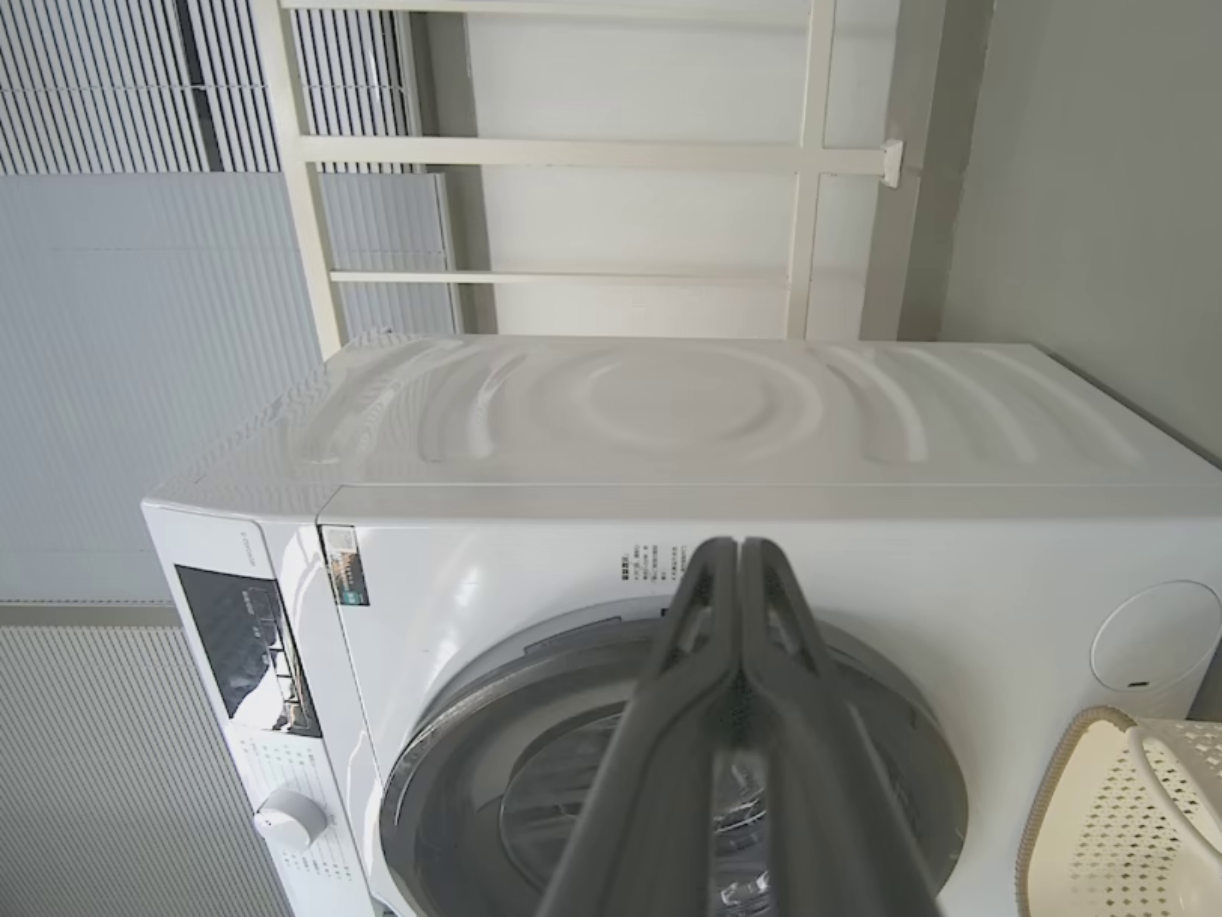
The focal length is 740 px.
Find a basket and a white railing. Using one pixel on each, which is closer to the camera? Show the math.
Basket: pixel (1195, 788), depth ≈ 45.0 cm
White railing: pixel (808, 158), depth ≈ 108.2 cm
Compare the depths: 45.0 < 108.2
Closer: basket
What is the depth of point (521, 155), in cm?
102.4
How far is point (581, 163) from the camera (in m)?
1.04
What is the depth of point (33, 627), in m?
1.56
